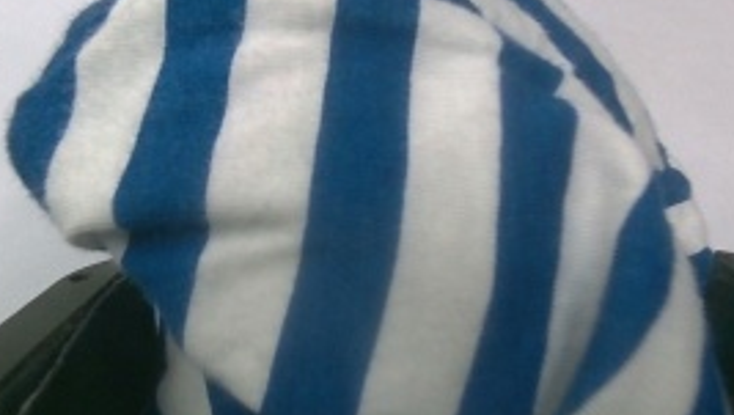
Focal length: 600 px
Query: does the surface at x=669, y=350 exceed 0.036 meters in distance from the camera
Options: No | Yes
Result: Yes
